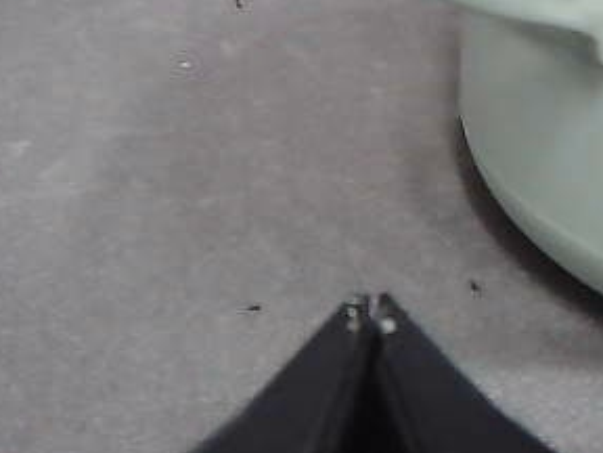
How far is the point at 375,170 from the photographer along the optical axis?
1.204ft

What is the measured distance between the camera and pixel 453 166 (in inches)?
14.32

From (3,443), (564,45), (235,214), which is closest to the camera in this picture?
(564,45)

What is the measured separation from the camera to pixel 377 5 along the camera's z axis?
0.48 meters

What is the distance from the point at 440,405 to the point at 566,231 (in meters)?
0.19

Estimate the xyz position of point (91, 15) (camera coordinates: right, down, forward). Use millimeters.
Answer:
(-112, -113, 510)

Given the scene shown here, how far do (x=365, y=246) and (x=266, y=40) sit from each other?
0.17 metres

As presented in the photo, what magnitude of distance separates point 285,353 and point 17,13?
1.022ft

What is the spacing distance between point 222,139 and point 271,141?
0.068 feet

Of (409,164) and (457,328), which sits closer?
(457,328)

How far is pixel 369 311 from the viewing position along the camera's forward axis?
0.12 m

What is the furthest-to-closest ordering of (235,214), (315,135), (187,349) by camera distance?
(315,135) → (235,214) → (187,349)

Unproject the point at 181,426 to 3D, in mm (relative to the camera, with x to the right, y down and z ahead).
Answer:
(-33, 56, 278)

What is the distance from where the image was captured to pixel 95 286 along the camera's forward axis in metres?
0.33

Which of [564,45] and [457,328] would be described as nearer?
[564,45]

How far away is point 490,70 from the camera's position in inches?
11.09

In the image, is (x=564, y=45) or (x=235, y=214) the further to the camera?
(x=235, y=214)

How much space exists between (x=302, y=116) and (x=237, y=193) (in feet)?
0.19

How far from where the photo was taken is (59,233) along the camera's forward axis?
14.01 inches

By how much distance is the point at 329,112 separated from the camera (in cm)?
40.4

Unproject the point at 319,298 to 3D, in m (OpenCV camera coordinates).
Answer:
(0.006, 0.023, 0.314)

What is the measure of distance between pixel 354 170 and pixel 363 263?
0.06 meters

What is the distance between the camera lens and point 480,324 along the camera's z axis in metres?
0.30
